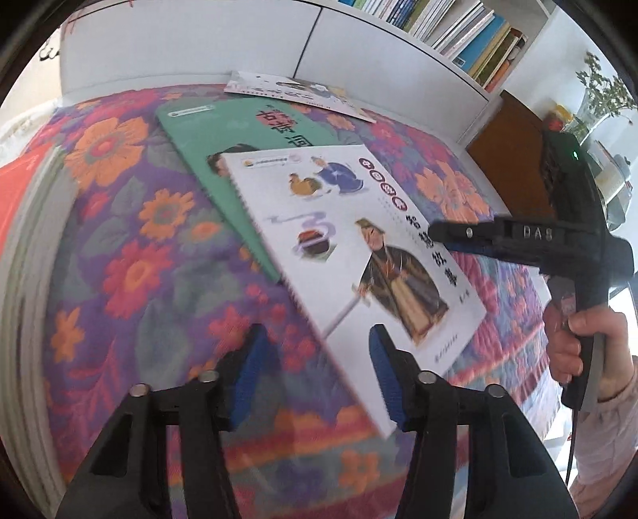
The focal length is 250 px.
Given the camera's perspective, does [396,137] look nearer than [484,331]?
No

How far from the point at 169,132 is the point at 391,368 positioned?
250 millimetres

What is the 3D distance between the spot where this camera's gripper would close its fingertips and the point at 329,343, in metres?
0.012

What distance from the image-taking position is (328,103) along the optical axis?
31.5 cm

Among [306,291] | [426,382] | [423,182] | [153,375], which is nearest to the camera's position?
[426,382]

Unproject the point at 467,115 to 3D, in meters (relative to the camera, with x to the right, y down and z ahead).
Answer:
(0.395, -0.393, 0.460)

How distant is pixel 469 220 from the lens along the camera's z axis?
0.914 feet

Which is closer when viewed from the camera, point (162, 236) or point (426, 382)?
point (426, 382)

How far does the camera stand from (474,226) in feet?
0.487

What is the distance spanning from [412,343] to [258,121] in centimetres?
25.2

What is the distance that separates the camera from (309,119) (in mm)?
264

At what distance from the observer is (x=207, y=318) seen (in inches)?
4.62

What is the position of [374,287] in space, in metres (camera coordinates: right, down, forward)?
(0.039, 0.015, 0.165)

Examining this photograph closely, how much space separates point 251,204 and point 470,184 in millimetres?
391

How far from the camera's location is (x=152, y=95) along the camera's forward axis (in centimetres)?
20.7

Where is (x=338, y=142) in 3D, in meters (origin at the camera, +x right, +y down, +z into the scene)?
(0.024, -0.140, 0.253)

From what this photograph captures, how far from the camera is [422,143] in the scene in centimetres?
36.9

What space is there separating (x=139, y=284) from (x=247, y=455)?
106 millimetres

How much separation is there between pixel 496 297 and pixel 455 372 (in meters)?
0.124

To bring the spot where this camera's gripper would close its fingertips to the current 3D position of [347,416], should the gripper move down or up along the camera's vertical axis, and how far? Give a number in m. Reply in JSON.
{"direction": "down", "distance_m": 0.048}

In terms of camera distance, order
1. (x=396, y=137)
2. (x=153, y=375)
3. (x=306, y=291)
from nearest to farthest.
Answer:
(x=153, y=375)
(x=306, y=291)
(x=396, y=137)

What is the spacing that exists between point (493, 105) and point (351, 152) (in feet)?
1.814

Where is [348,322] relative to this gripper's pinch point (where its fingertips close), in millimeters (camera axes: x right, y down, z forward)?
(20, -1, 15)

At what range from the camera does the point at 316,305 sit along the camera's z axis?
0.470 feet

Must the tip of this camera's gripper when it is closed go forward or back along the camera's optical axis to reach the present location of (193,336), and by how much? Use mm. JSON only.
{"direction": "back", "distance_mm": 21}

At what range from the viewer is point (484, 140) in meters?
0.488

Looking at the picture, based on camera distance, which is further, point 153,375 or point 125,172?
point 125,172
